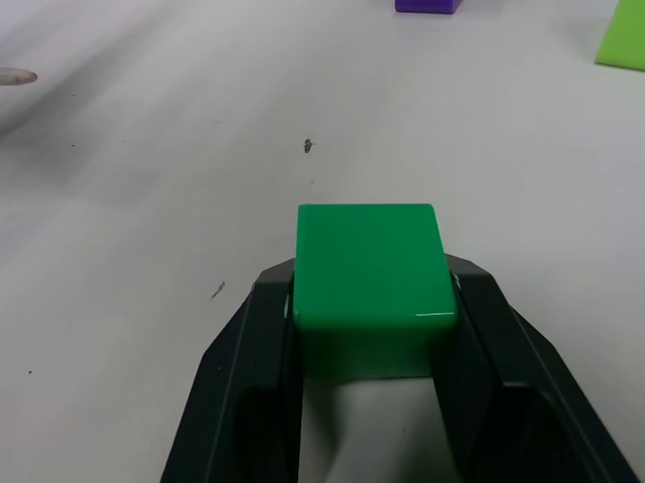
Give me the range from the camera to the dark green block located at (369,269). I'd say 2.9 in.
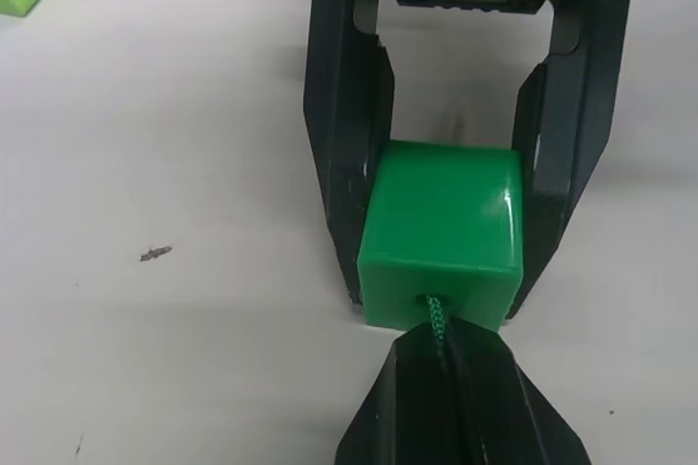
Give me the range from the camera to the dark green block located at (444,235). I'd say 3.5 in.
